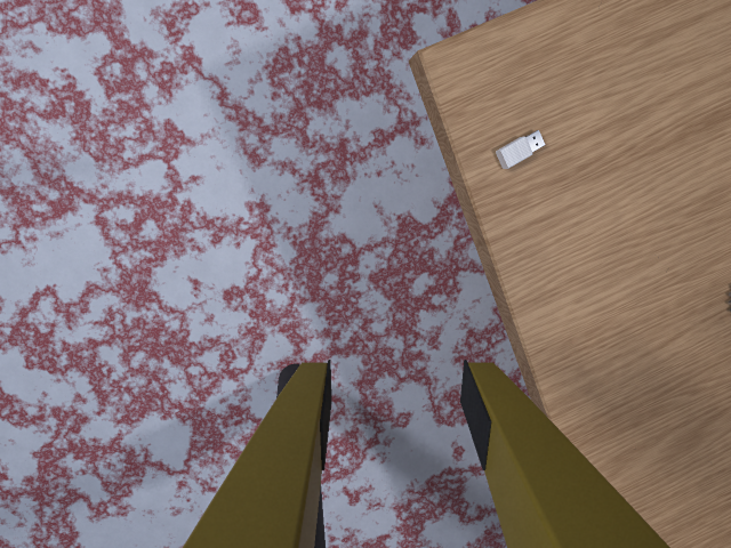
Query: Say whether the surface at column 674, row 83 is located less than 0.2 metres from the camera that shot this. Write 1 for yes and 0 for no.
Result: 0
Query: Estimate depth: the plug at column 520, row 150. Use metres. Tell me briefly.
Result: Depth: 0.316 metres.
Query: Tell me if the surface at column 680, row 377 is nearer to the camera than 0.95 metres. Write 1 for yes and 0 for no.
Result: 1
